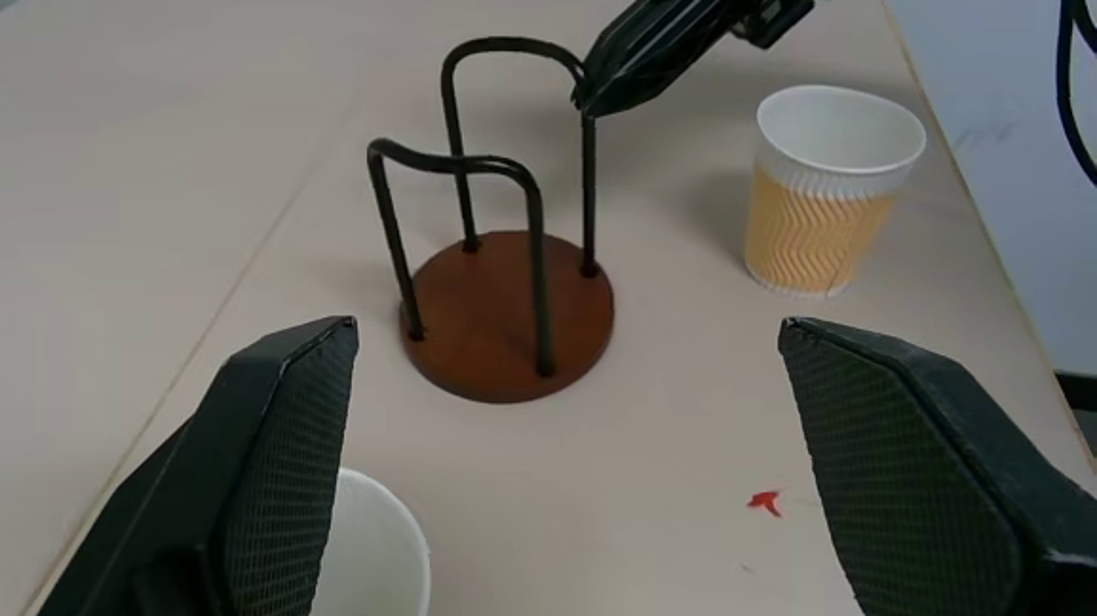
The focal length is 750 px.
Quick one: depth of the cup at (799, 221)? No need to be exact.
34 centimeters.
